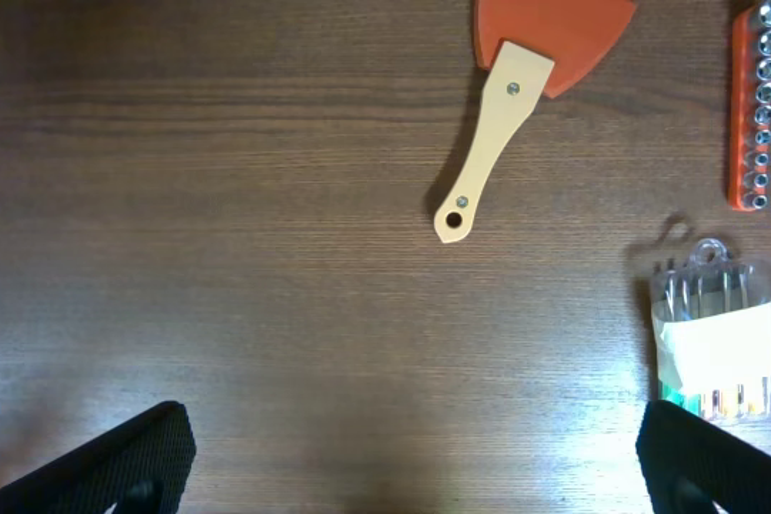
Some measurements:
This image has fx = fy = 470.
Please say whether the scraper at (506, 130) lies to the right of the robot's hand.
yes
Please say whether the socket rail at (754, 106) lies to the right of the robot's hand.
yes
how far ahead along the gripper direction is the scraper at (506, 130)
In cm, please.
about 22.7 cm
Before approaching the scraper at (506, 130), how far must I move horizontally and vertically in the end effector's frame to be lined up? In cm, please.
right 6.0 cm and up 2.2 cm
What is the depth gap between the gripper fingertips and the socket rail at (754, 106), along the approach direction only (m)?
about 0.222 m
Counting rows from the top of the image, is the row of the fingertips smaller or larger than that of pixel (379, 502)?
smaller
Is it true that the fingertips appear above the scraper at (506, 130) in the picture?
no
